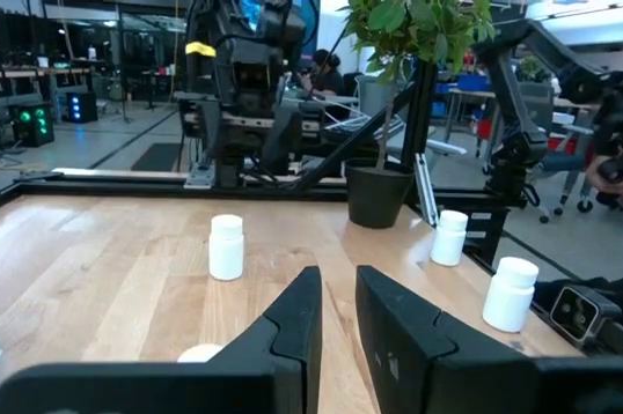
Prompt: Where should a highlight box go to cover the white cap located at (518, 272), left or right?
Response: right

Prompt: If the robot was trying to centre the bottle located at (510, 296), did its aim overshoot to the left?
Response: yes

Prompt: If the photo were rotated 180 degrees, which side would the bottle located at (510, 296) end up on, left or right?
Response: left

